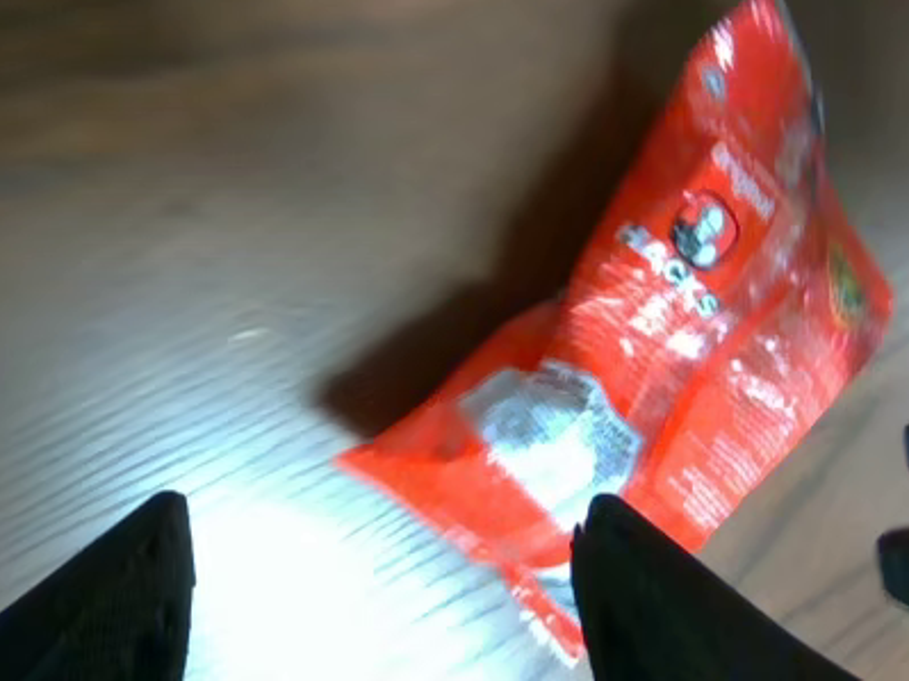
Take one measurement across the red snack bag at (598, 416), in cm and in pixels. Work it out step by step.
Real size ~ 13.3 cm
Opposite edges: (475, 559), (821, 159)
Size in the image = sqrt((821 - 475)**2 + (559 - 159)**2) = 529 px
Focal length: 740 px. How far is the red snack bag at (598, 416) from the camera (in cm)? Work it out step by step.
Depth = focal length * real size / size in the image = 740 * 13.3 / 529 = 18.6 cm
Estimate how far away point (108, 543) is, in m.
0.077
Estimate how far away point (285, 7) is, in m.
0.174
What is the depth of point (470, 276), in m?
0.199
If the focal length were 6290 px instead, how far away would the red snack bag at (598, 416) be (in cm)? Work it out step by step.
Depth = focal length * real size / size in the image = 6290 * 13.3 / 529 = 158.1 cm
